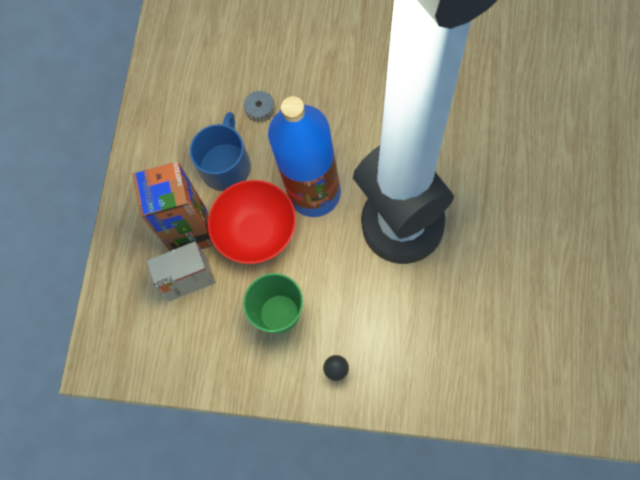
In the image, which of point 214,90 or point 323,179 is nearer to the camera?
point 323,179

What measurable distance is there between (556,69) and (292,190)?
0.511 metres

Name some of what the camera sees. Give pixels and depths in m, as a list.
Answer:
- gear [259, 106]: 1.521 m
- box [172, 206]: 1.262 m

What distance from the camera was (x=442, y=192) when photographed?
122.2cm

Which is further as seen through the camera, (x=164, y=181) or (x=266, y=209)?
(x=266, y=209)

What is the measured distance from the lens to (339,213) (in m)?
1.447

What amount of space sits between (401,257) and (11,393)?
132.8 centimetres

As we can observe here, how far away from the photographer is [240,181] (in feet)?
4.810

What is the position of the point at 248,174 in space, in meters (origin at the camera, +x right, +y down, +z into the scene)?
(-0.120, -0.110, 1.479)

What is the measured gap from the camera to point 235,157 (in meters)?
1.491

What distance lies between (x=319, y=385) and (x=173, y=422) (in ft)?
3.107

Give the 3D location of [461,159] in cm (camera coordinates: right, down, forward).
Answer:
(23.4, -13.3, 145.8)

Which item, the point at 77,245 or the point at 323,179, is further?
the point at 77,245

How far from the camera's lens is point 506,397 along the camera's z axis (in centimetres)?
133.0

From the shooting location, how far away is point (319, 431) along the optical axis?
2164 mm

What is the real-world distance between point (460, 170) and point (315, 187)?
27.0cm

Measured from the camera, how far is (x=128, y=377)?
1.392 meters

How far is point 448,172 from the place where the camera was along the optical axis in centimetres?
145.3
